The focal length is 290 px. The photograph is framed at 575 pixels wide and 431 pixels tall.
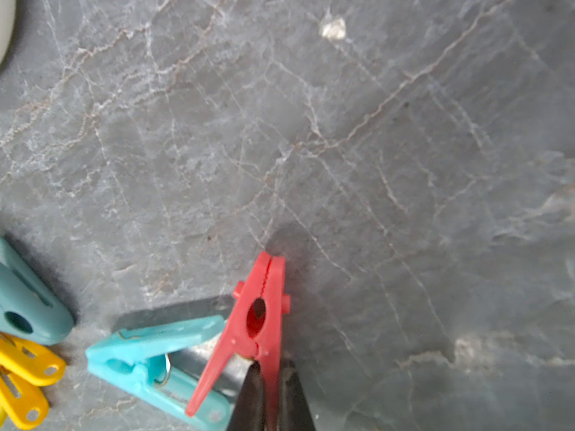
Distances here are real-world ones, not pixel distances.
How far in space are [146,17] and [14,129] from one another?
0.244ft

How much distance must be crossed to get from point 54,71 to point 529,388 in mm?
178

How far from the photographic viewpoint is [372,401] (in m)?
0.090

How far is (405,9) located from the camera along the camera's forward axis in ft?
0.252

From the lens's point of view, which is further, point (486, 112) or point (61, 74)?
point (61, 74)

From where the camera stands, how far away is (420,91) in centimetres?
7.8

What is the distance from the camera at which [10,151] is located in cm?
11.5

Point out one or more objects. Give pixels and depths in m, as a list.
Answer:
- light-blue clothespin (150, 359): 0.100 m

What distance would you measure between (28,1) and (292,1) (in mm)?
104

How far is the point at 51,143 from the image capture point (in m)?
0.109

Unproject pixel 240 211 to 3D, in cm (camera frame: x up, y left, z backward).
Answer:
(0.1, 1.5, -9.4)

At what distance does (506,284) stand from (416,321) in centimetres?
2.3

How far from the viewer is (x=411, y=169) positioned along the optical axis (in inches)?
3.17

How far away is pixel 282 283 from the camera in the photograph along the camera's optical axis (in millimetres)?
84

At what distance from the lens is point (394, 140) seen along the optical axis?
8.1 centimetres

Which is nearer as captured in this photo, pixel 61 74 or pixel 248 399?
pixel 248 399

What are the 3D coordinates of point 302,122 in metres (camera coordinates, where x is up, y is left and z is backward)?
(0.025, -0.004, -0.086)

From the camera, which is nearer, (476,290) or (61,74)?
(476,290)
